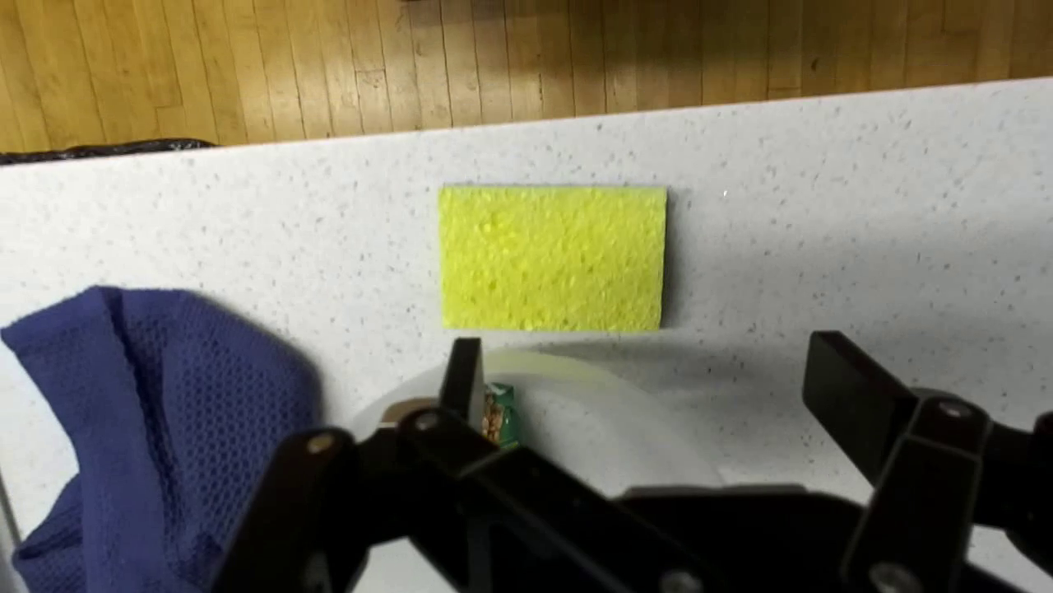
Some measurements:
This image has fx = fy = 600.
How long does the yellow sponge measure from end to end?
(A) 11.2 centimetres (B) 7.7 centimetres
Answer: (A)
If I'm looking through this camera, how far away is the yellow sponge?
(A) 50.8 centimetres (B) 85.0 centimetres (C) 30.4 centimetres (D) 142.3 centimetres
Answer: (C)
5 centimetres wide hole, the yellow sponge pass or not
(A) No (B) Yes
Answer: (A)
